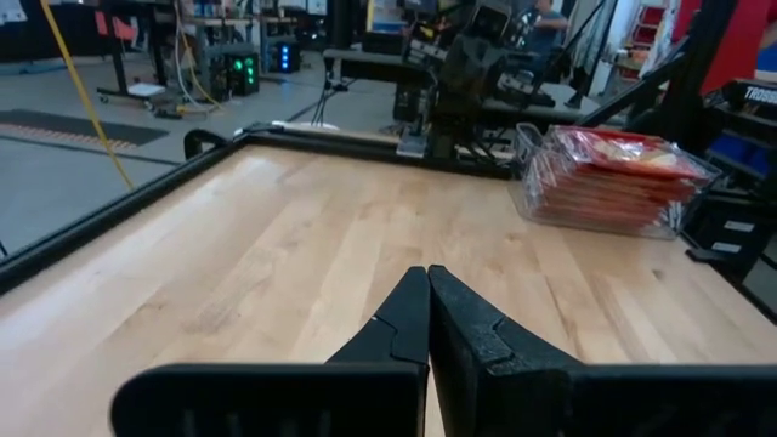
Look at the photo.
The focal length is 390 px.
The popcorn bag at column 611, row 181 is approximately 147 mm in width.
